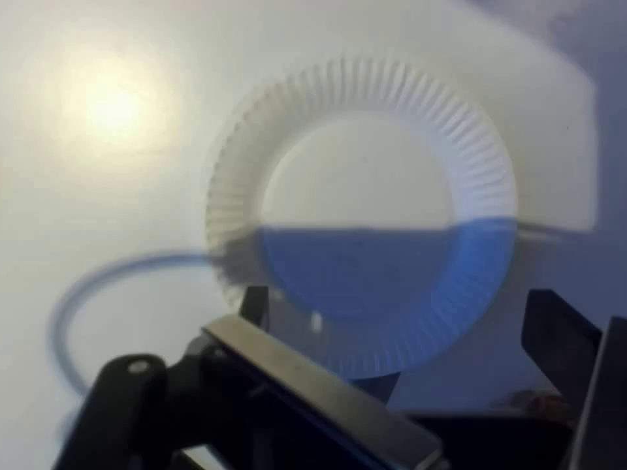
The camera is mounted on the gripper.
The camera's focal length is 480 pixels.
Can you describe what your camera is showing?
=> I'm looking down at a round white object with a fluted rim on a pale surface, with dark gripper parts in the foreground and shadows falling across the scene.
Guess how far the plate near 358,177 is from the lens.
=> 33.2cm
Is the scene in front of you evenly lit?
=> No, there's a bright glare at the upper left and a bluish shadow across the lower part.
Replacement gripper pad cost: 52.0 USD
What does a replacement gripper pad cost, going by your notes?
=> 52.0 USD
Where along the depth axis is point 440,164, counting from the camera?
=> 34.2cm
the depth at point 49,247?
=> 30.3cm
